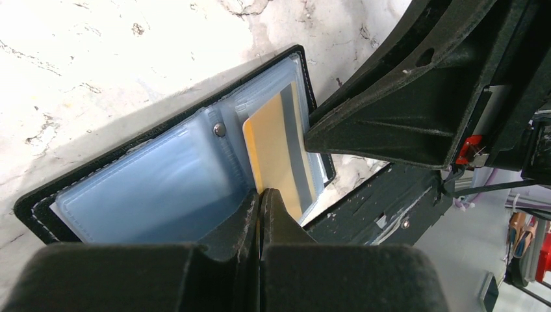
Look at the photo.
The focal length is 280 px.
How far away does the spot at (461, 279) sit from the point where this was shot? 20.0 in
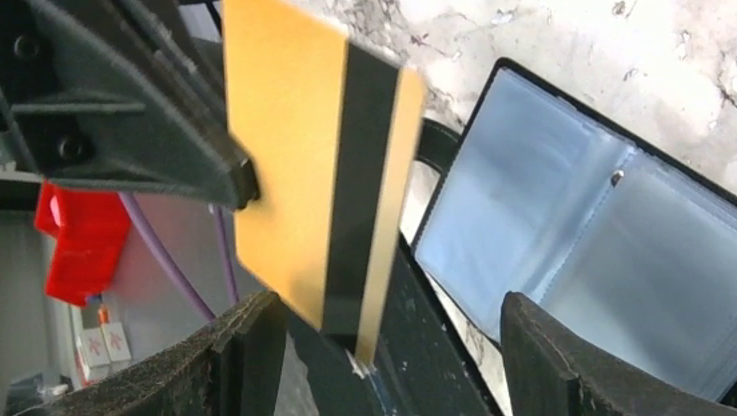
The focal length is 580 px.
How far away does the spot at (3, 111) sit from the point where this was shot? 6.9 in
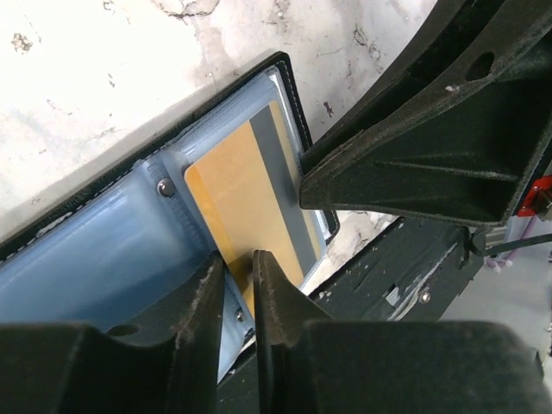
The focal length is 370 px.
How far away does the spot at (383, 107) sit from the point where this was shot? 6.1 in
